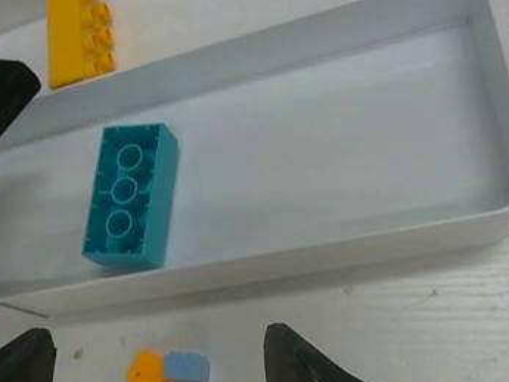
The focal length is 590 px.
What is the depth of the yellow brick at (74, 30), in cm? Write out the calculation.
True span ≈ 3.3 cm
Edges: (47, 32), (109, 29)
Span in pixels = √((109 − 47)² + (32 − 29)²) = 62 px
Depth = focal length × true span / span in pixels = 590 × 3.3 / 62 = 31.4 cm
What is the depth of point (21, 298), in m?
0.255
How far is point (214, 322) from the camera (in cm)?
25.8
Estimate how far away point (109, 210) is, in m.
0.272
